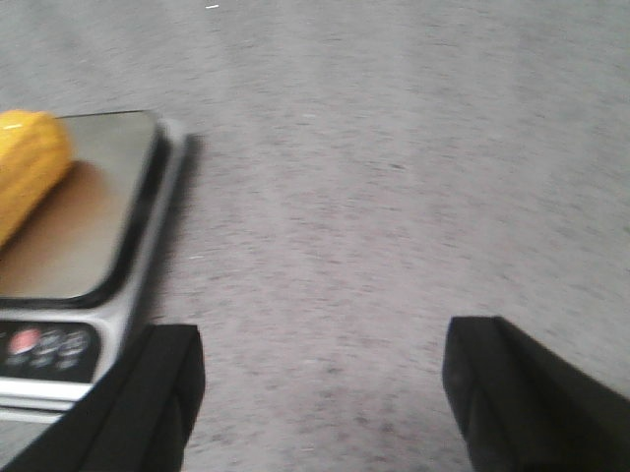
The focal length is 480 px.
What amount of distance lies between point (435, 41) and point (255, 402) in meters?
0.287

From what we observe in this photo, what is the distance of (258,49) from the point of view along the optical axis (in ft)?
1.333

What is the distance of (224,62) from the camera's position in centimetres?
40.4

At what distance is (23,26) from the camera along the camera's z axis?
1.649 ft

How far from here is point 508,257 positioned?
0.860 ft

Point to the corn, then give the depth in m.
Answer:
(29, 167), 0.274 m

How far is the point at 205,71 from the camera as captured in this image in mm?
401

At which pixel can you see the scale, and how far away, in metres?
[90, 285], 0.253 metres

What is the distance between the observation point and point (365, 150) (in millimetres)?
319

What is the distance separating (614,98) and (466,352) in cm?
28.4

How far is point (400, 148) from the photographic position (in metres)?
0.315

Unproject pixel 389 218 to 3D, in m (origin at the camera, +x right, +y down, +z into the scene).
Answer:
(0.046, -0.003, 0.287)

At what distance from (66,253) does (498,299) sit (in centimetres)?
23.2

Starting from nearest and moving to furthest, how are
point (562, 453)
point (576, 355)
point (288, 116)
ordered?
point (562, 453)
point (576, 355)
point (288, 116)

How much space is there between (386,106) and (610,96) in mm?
139

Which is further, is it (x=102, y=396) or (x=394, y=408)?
(x=394, y=408)

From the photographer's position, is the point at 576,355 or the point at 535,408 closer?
the point at 535,408

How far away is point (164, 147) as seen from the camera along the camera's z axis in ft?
1.041

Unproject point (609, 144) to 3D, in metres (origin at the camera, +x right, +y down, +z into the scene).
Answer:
(0.174, -0.047, 0.286)
